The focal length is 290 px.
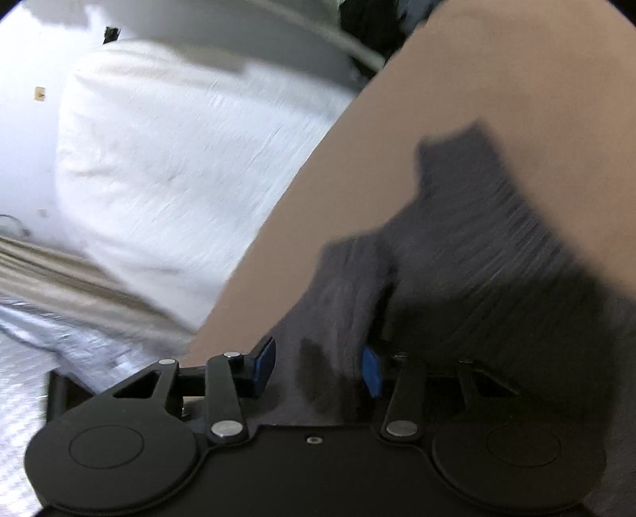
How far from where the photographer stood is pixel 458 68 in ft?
0.556

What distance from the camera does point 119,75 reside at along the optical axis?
426mm

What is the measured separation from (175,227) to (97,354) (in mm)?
1026

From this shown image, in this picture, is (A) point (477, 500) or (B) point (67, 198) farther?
(B) point (67, 198)

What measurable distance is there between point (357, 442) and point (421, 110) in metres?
0.238

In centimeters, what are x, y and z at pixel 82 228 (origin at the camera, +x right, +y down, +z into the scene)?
(-69.7, -15.3, 68.9)

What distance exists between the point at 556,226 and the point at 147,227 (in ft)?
2.550

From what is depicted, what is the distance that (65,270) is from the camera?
1164 mm

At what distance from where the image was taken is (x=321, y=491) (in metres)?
0.041

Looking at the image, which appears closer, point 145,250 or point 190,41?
point 190,41

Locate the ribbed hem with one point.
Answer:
[516,222]

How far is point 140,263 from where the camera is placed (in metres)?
0.745

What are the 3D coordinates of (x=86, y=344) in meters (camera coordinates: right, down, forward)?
(-1.120, 0.327, 1.134)

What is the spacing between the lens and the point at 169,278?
84.5cm

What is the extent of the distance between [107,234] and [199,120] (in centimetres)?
44.3

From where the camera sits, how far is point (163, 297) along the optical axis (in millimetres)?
945

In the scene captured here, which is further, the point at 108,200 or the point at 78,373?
the point at 78,373

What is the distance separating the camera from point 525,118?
0.117 m
